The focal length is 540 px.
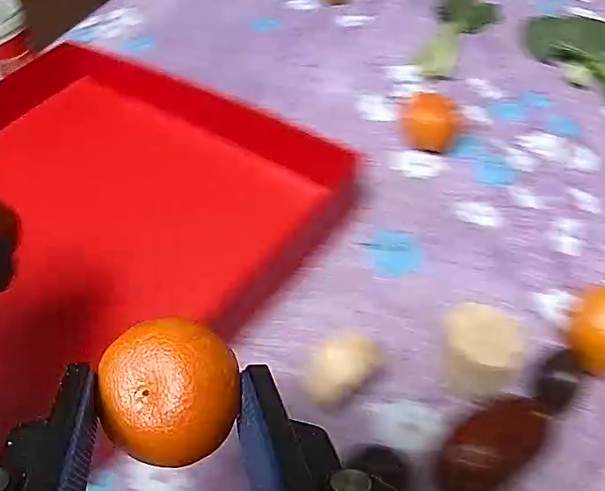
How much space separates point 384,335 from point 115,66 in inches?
9.30

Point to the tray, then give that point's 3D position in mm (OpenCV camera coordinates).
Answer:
(153,177), at (-81, -37, 285)

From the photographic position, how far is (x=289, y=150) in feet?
0.891

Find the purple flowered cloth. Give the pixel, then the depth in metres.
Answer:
(551, 488), 0.174 metres

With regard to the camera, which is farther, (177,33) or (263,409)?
(177,33)

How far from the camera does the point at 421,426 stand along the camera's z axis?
0.195 meters

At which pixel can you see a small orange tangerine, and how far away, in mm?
(167, 389), 103 mm

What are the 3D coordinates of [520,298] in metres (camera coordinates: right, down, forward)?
(0.100, 0.023, 0.230)

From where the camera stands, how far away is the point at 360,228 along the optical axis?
26.2cm

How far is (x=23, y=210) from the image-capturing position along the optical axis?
0.269m

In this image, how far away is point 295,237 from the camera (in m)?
0.221

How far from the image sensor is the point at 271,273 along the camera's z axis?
0.713ft

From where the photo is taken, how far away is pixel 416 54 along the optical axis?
365 millimetres

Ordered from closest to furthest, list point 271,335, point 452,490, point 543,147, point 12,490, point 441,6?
point 12,490, point 452,490, point 271,335, point 543,147, point 441,6

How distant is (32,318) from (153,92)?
0.161 meters

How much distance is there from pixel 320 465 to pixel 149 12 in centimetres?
45.1

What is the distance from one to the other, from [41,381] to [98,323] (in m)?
0.036

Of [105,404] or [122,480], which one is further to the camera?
[122,480]

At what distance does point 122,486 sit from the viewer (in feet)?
0.587

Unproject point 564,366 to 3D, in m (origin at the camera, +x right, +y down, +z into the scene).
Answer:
(0.102, 0.044, 0.185)
